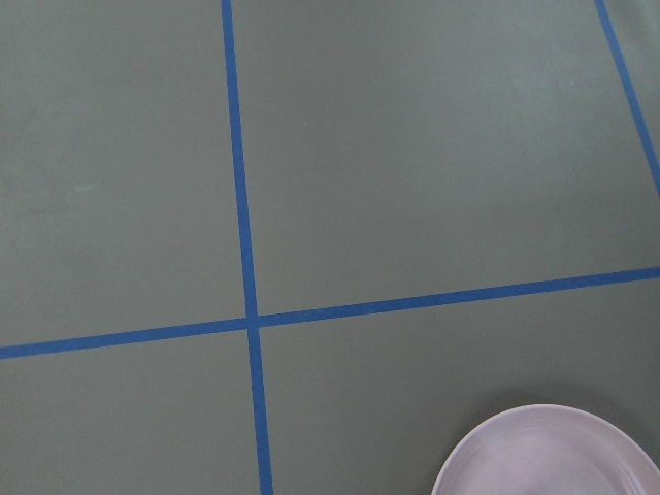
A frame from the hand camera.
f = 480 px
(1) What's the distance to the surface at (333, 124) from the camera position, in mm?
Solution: approximately 472 mm
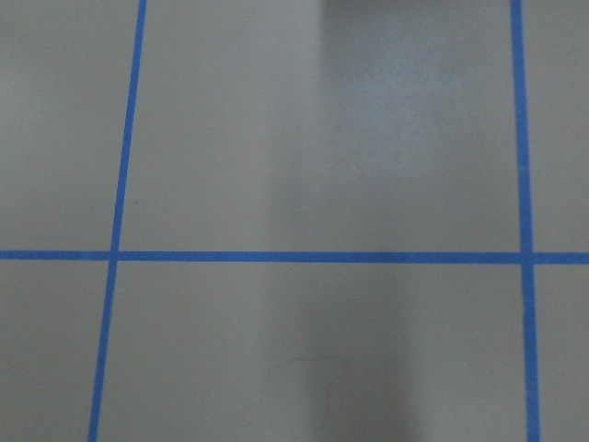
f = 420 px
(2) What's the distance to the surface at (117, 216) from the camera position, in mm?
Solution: approximately 461 mm
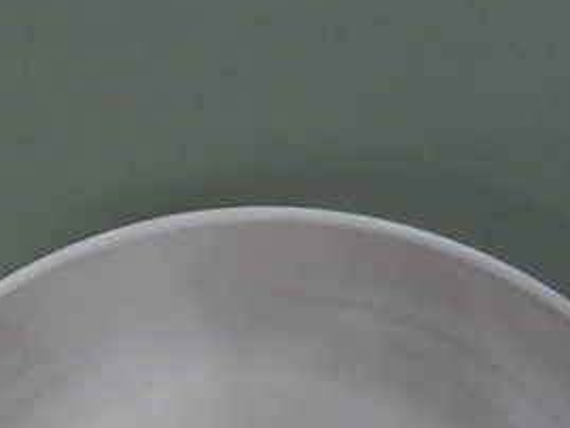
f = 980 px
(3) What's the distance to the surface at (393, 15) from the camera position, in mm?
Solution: approximately 239 mm
